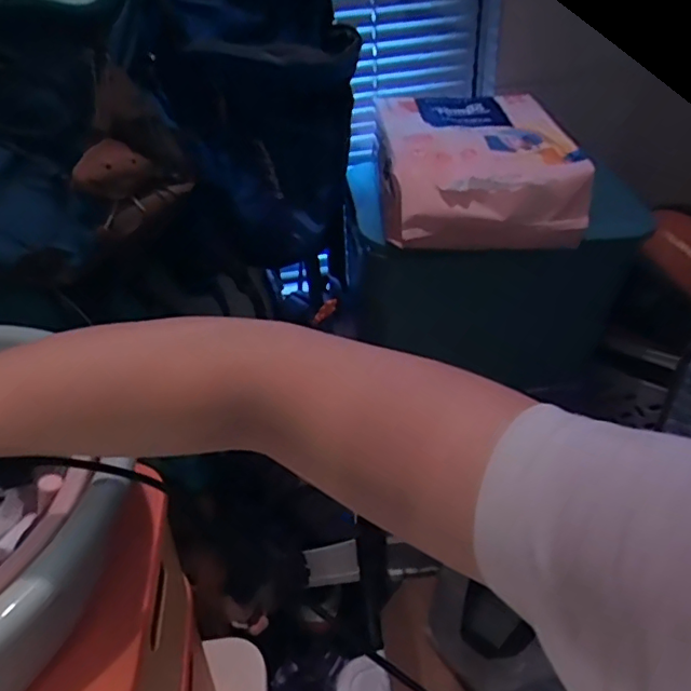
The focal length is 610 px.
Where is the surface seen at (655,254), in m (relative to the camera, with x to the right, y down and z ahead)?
(0.381, -0.112, 0.745)

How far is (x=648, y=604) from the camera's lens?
6.98 inches

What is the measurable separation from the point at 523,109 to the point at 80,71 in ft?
1.565

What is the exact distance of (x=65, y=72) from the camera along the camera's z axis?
555 millimetres

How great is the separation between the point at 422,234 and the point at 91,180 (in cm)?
31.7

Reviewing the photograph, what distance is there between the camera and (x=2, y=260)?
1.992 ft

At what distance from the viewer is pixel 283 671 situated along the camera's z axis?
1.100m

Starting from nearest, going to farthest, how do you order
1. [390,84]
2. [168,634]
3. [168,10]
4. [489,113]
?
[168,634] → [168,10] → [489,113] → [390,84]

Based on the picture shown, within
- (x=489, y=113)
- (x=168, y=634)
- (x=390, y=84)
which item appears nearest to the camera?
(x=168, y=634)

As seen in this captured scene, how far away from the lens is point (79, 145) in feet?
1.934

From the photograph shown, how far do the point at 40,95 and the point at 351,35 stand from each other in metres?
0.313

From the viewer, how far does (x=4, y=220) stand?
602mm

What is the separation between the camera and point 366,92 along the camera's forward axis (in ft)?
2.850

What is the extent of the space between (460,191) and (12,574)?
1.575 feet

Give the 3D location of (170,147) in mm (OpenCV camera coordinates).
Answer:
(-173, -196, 598)

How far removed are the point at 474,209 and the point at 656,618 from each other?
48.0 cm

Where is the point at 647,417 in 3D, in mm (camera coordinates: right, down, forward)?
(488, 116, 980)

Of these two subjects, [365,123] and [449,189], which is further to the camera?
[365,123]

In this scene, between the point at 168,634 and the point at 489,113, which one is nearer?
the point at 168,634

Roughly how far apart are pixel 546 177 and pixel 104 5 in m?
0.437

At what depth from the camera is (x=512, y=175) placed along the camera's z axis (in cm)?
60.3

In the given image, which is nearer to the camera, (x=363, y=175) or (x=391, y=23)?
(x=391, y=23)

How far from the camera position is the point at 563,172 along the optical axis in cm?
60.3
